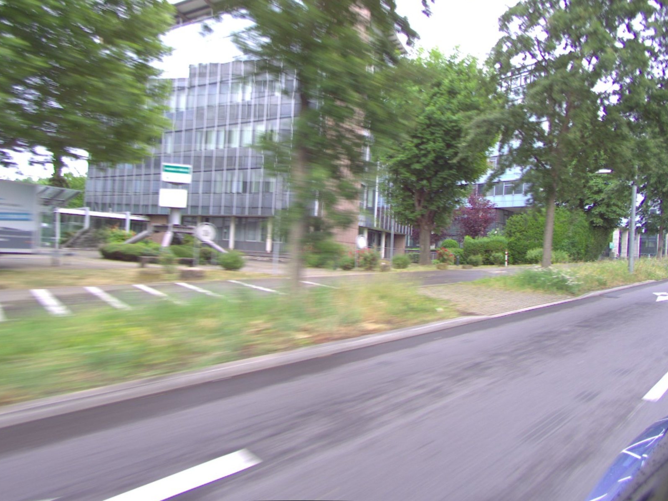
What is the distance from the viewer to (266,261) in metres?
27.8

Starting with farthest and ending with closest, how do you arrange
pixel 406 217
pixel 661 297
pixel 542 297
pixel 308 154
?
1. pixel 406 217
2. pixel 661 297
3. pixel 542 297
4. pixel 308 154

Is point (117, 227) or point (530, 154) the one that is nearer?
point (530, 154)

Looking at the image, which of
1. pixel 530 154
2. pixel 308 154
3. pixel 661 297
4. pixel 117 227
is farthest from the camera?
pixel 117 227

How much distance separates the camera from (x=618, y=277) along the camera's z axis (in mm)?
17245

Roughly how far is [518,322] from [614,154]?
32.3 feet

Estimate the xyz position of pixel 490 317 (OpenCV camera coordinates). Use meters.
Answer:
(3.34, 1.37, 9.19)

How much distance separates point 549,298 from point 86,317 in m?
11.7

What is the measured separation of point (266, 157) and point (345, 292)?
3.18 meters

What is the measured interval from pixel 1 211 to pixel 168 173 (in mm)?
11546

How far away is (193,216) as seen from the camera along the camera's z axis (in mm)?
36977

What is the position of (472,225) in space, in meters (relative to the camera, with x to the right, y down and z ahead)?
(15.19, -2.64, 47.04)

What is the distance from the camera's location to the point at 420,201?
25.3 m

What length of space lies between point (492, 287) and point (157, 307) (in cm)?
1104

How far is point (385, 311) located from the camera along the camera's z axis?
25.9ft

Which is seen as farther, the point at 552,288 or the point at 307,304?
the point at 552,288

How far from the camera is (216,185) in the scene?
3408 cm

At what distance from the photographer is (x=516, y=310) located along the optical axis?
33.3ft

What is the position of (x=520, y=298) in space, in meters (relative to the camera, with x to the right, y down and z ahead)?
(5.17, 1.29, 12.01)

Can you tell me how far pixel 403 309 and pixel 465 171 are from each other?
16.6 metres

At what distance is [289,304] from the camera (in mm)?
6736

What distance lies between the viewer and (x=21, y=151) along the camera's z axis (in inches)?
488

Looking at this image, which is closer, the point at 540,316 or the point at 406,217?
the point at 540,316
